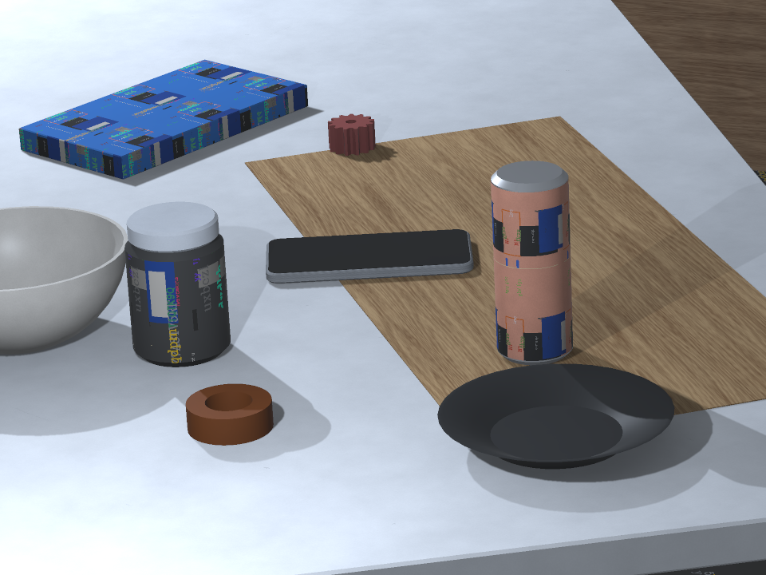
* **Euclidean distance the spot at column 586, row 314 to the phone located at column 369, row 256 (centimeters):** 19
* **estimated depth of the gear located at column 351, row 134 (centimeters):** 260
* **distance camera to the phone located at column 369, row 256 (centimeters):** 237
